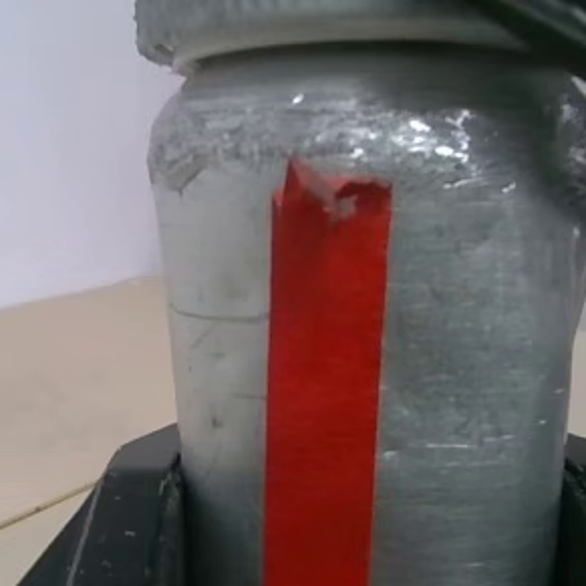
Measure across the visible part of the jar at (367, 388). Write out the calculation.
Physical size ≈ 3.5 cm
Edge pixels: (178, 398), (568, 379)
Size in the image = √((568 − 178)² + (398 − 379)²) = 390 px
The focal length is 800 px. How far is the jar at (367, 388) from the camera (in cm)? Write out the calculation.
Depth = focal length × physical size / size in the image = 800 × 3.5 / 390 = 7.2 cm
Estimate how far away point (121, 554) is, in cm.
6.9
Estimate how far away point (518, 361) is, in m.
0.07
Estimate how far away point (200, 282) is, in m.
0.07
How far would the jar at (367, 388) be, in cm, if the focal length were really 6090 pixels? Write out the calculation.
Depth = focal length × physical size / size in the image = 6090 × 3.5 / 390 = 54.7 cm
